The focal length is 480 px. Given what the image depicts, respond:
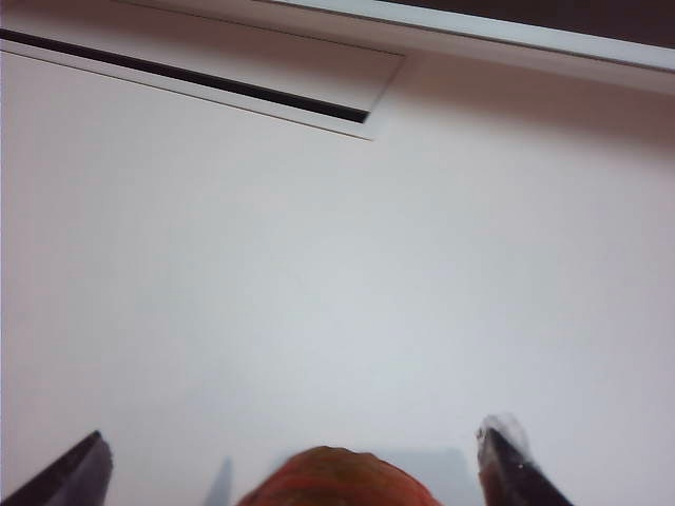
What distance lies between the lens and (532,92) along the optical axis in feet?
1.135

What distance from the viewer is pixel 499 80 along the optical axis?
35.7cm

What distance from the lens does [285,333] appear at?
225 mm

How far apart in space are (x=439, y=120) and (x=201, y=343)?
21.3 cm

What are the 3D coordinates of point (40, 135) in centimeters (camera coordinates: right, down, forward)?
(-20.4, -7.8, 32.5)

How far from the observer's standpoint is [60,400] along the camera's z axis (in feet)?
0.678

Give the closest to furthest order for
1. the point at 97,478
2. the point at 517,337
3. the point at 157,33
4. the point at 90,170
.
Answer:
1. the point at 97,478
2. the point at 517,337
3. the point at 90,170
4. the point at 157,33

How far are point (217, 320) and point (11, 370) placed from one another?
9.2 centimetres

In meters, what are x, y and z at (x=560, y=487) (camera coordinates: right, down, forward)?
(0.082, 0.089, 0.182)

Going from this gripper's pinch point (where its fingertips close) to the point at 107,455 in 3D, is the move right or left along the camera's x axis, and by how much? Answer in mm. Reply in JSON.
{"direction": "left", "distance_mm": 35}

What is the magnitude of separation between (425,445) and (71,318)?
0.574ft

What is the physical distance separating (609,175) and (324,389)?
21.5 cm

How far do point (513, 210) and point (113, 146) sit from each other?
255mm

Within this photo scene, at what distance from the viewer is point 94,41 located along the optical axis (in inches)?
15.98

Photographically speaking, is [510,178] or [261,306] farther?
[510,178]

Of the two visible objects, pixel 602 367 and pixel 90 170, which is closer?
pixel 602 367

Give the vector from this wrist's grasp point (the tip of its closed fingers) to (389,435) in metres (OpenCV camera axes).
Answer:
(0.028, 0.038, 0.099)

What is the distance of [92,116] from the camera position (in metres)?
0.337

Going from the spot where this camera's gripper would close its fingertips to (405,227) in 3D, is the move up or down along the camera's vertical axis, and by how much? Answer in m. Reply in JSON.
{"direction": "up", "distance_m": 0.051}

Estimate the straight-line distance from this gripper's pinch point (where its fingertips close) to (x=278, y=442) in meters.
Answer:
0.107

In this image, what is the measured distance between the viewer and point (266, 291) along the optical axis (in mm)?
241

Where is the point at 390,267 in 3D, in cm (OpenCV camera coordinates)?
(2.5, 0.8, 24.9)

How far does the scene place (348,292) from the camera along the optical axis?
0.786 ft

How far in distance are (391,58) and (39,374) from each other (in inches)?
12.45

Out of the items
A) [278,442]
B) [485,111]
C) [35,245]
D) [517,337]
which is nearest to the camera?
[278,442]

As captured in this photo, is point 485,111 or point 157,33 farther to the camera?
point 157,33

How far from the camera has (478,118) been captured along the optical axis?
1.076ft
